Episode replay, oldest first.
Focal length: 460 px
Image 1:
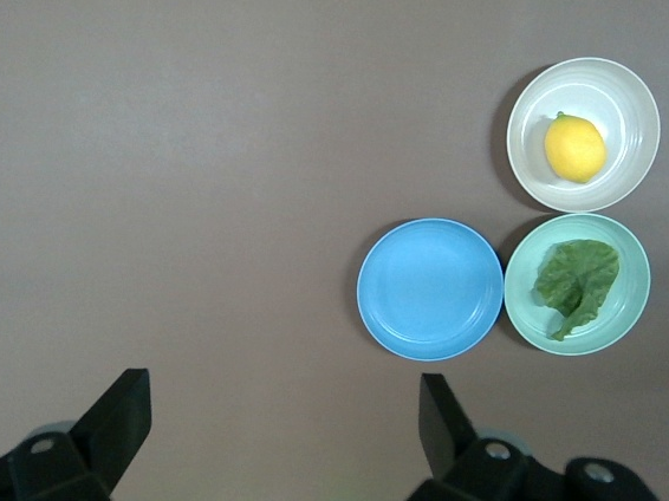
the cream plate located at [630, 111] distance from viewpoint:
59.2 centimeters
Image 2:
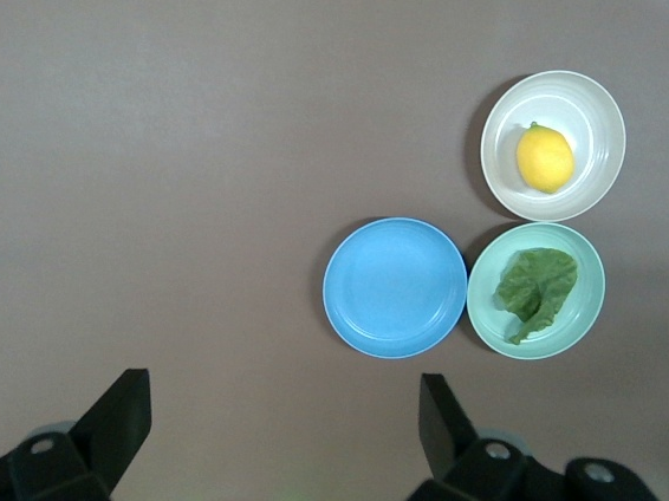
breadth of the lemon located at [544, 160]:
7.6 centimeters
